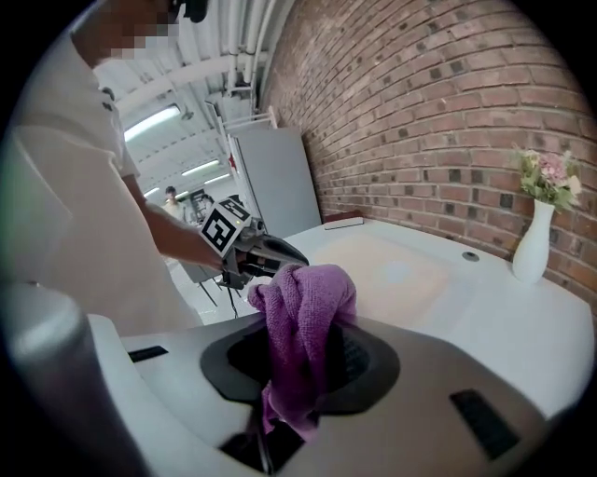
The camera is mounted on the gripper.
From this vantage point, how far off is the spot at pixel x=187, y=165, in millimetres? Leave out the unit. 3518
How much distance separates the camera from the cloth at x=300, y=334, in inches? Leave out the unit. 2.8
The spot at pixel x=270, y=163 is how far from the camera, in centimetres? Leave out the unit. 101.6
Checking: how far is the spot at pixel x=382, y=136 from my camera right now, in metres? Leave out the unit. 0.504
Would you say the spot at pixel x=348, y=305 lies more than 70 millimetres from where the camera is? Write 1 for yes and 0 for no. 1
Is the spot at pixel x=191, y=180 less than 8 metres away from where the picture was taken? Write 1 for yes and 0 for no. 1
